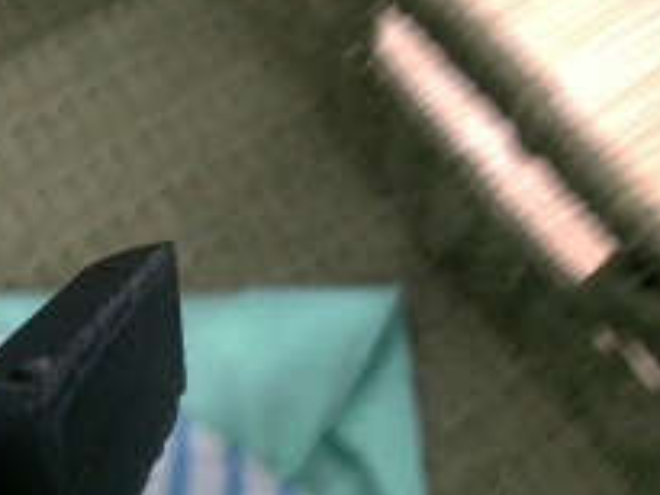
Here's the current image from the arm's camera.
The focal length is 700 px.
1. Find which of the surface at [490, 11] and the cloth at [313, 387] lies farther from the camera. Answer in a sentence.
For the surface at [490, 11] versus the cloth at [313, 387], the deeper object is the surface at [490, 11].
2. The surface at [33, 94] is how far from the camera? Answer in a sentence.
Measured from the camera, the surface at [33, 94] is 263 mm away.
3. distance camera the surface at [239, 393]
Answer in a sentence.
The surface at [239, 393] is at a depth of 184 mm.
4. What is the distance between the camera and the surface at [622, 152]? Answer in a sentence.
By my estimate, the surface at [622, 152] is 256 mm from the camera.
5. How far off is the surface at [204, 20] from whoever took this picture? Answer in a sentence.
From where the picture was taken, the surface at [204, 20] is about 273 mm away.
6. What's the distance from my viewpoint to the surface at [433, 216]? Answer in a sentence.
Along the camera's viewing axis, the surface at [433, 216] is 217 mm out.
7. Estimate the camera's range to the surface at [568, 91]. Answer in a sentence.
Seen from the camera, the surface at [568, 91] lies at a depth of 266 mm.
